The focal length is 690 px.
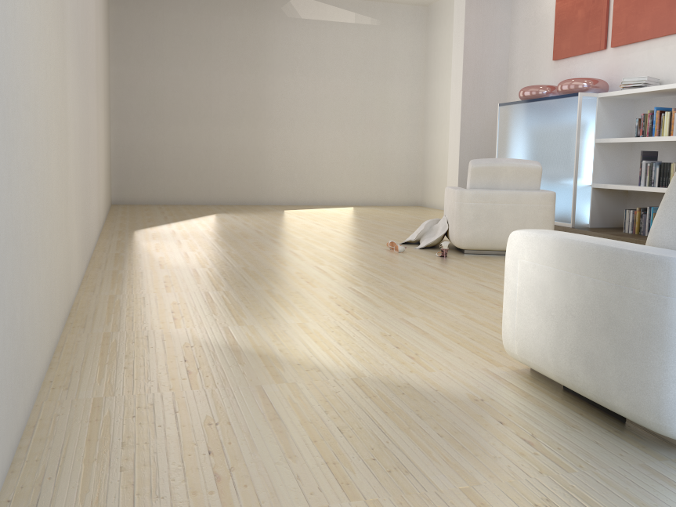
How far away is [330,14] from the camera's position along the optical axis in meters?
11.9

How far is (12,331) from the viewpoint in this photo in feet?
6.13

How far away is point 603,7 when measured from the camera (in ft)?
24.9

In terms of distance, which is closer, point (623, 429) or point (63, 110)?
point (623, 429)

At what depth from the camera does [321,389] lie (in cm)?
246

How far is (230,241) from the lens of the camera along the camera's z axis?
22.0 ft

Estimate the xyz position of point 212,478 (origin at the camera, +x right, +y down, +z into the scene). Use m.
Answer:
(-0.32, 0.57, 1.78)

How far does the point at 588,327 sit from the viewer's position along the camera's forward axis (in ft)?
7.16

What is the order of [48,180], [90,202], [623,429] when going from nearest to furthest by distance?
[623,429] → [48,180] → [90,202]

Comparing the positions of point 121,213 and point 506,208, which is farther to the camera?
point 121,213

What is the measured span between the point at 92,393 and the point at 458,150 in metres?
7.88

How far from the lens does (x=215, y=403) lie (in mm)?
2312

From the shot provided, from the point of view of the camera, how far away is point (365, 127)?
12.3 meters

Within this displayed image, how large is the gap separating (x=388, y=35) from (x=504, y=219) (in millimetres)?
7150

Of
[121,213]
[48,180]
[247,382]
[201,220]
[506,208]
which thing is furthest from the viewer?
[121,213]

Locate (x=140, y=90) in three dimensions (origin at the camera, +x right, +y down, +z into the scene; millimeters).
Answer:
(-3164, -2615, 11167)

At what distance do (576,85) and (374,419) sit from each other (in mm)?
6098

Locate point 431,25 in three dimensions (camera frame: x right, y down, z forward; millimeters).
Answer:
(1649, -4031, 12149)

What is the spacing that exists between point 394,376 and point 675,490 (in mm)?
1097

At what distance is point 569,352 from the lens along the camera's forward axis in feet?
7.48

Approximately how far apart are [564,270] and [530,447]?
0.62 m

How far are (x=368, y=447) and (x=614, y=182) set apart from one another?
6.15 metres

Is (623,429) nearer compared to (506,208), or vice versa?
(623,429)
